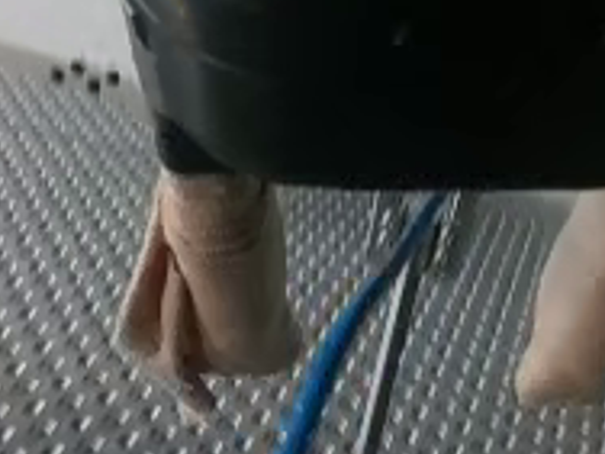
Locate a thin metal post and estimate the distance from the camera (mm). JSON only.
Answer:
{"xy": [387, 384], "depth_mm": 347}

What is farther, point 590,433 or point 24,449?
point 590,433

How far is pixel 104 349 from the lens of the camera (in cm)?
43.8

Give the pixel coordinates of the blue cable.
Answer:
[304, 429]

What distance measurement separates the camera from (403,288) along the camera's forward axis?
32.6 centimetres

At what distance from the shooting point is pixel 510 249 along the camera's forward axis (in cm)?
62.3

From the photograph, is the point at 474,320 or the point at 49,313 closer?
the point at 49,313

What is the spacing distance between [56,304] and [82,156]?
0.184 m

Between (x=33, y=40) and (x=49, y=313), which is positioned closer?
(x=49, y=313)

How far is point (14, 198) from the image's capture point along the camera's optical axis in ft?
1.829

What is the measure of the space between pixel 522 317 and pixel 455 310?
0.040 metres

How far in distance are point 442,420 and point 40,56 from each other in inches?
19.55

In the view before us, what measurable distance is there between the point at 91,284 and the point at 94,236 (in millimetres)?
54

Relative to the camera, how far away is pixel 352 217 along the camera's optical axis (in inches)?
24.73

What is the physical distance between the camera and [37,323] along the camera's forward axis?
44.6cm

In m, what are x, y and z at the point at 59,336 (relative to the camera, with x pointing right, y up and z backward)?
(-0.108, -0.049, -0.440)

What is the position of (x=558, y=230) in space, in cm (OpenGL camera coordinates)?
(17.8, -0.2, -67.1)

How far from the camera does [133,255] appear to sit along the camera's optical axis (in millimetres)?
522

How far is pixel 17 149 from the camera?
2.036ft
